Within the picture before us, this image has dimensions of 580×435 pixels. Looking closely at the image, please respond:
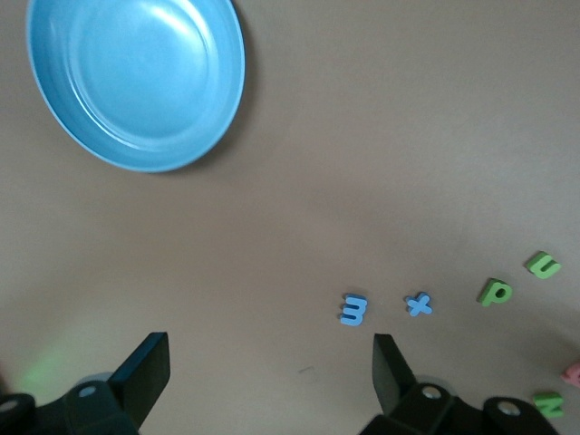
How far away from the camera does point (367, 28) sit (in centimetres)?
31.3

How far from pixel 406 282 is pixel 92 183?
1.185 feet

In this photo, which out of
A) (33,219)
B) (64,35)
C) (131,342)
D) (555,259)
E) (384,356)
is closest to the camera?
(384,356)

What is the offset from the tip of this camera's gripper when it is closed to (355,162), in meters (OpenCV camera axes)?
(0.073, -0.121, 0.188)

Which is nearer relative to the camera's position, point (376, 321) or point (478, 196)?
point (478, 196)

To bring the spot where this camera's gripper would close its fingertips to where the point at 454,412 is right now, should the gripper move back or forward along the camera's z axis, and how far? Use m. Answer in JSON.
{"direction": "back", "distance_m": 0.065}

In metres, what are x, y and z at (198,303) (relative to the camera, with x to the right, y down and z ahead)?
(-0.113, 0.098, 0.419)

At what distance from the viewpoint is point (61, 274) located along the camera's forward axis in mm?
420

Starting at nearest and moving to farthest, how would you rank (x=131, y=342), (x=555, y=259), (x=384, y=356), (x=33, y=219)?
(x=384, y=356) < (x=555, y=259) < (x=33, y=219) < (x=131, y=342)

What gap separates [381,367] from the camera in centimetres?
13.6

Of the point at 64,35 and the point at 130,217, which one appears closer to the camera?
the point at 64,35

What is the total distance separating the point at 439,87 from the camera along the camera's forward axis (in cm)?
32.4

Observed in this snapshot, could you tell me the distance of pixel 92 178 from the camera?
1.239ft

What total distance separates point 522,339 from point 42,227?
1.875 feet

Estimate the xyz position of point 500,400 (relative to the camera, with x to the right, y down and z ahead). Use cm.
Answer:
(6.0, 5.1, 10.0)

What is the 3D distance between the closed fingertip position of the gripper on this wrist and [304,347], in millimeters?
282

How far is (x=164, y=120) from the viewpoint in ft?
1.137

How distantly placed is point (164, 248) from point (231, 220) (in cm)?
8.7

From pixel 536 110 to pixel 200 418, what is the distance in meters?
0.541

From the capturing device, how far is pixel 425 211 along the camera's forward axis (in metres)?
0.364

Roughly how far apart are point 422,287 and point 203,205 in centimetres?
25.9

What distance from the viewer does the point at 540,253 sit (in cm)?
36.8

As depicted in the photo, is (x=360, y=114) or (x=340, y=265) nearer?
(x=360, y=114)

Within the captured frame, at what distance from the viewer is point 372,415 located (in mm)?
458

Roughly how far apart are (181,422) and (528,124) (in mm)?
555

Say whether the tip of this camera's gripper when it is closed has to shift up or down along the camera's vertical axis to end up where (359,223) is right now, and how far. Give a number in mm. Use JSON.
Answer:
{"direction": "up", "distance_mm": 60}

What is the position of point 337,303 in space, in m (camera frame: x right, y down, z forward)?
(0.052, 0.095, 0.406)
